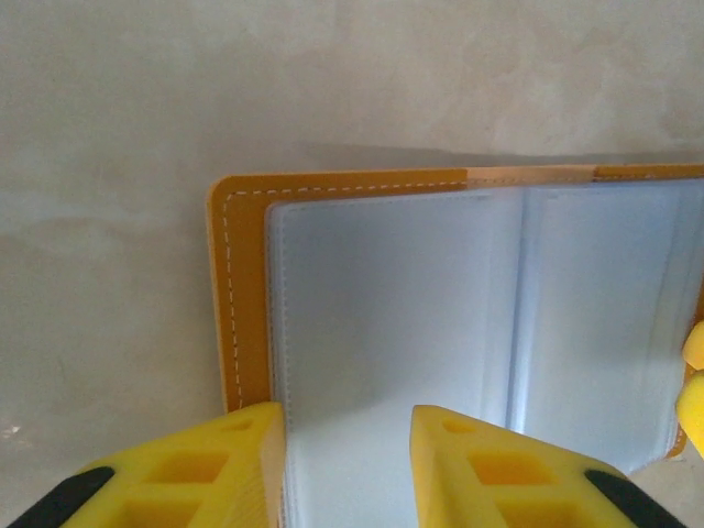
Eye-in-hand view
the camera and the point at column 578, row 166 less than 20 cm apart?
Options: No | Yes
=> Yes
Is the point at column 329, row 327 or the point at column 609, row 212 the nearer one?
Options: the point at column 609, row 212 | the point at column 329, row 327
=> the point at column 329, row 327
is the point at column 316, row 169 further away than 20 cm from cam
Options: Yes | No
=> No
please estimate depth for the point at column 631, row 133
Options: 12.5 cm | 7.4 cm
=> 12.5 cm
